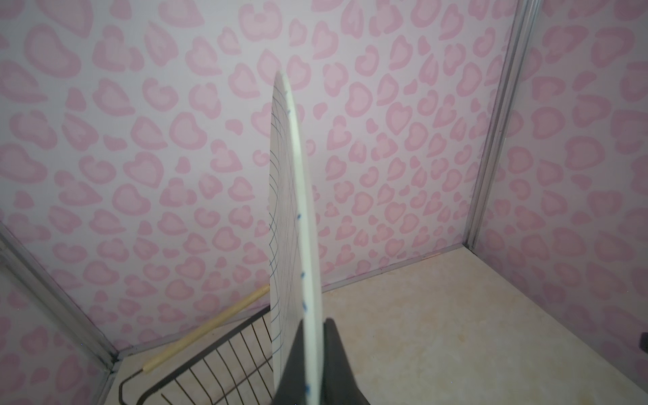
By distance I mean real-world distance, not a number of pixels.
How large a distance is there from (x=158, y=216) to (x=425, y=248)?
82.3 cm

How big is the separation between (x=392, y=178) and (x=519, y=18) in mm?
445

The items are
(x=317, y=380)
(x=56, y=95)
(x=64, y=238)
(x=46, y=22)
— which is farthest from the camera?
(x=64, y=238)

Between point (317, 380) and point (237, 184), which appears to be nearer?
point (317, 380)

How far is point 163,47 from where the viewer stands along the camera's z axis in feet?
1.37

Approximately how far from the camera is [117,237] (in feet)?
1.74

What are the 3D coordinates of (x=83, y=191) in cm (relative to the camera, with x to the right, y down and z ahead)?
(-48.5, -2.2, 47.4)

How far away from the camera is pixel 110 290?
57.9cm

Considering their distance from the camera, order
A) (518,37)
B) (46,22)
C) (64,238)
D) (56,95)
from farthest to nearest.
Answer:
(518,37)
(64,238)
(56,95)
(46,22)

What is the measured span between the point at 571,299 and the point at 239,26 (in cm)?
98.1

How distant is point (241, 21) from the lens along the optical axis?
1.415 ft

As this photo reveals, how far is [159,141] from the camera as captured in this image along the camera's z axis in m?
0.47

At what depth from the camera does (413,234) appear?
2.510ft

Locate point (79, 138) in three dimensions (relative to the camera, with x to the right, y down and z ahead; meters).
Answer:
(-0.456, -0.117, 0.437)

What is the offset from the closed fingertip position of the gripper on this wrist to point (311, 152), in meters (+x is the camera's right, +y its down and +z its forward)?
(-0.009, -0.169, 0.474)

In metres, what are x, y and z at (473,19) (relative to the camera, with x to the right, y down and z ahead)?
(0.367, -0.397, 0.524)

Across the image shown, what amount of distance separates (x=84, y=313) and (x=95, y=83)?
0.54 m

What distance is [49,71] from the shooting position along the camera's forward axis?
1.277 feet

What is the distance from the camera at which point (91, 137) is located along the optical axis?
441 mm

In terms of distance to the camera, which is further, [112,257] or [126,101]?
[112,257]

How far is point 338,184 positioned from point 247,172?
238 millimetres

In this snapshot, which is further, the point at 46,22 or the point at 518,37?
the point at 518,37

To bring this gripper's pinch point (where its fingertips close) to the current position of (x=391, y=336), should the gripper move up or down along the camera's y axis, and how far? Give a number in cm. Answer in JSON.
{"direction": "down", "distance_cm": 27.0}

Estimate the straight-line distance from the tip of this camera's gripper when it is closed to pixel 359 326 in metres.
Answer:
0.59

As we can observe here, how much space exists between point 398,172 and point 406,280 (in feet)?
1.05

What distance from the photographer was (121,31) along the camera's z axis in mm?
394

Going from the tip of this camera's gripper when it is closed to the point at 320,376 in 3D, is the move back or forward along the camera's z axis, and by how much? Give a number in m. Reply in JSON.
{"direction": "back", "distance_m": 0.025}
